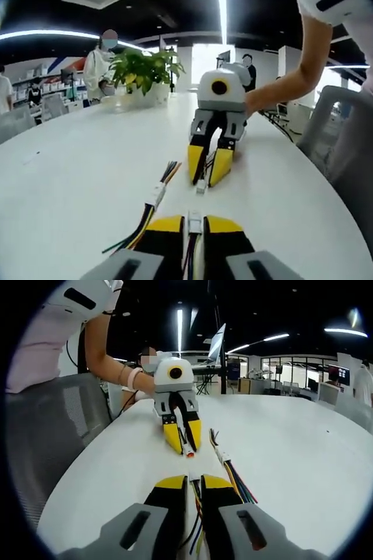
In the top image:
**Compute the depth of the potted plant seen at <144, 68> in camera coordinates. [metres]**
About 0.63 m.

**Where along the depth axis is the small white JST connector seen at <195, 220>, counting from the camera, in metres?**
That's 0.11 m.

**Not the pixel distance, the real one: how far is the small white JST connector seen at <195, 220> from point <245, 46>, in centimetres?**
Close to 606 cm.

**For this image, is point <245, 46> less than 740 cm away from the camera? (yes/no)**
yes

